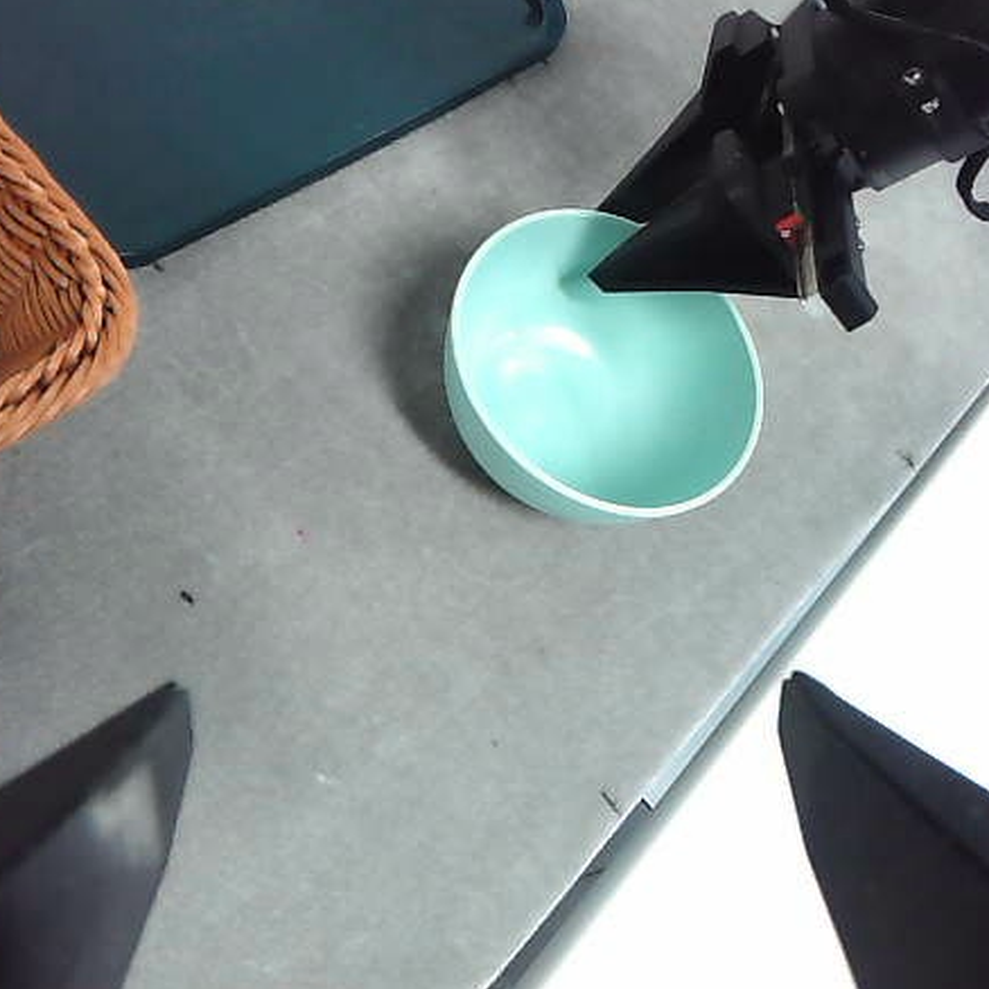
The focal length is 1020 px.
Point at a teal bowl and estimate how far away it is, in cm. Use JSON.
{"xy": [617, 445], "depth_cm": 40.0}
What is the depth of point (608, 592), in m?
0.386
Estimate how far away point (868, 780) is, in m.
0.096
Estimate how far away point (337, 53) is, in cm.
43.2
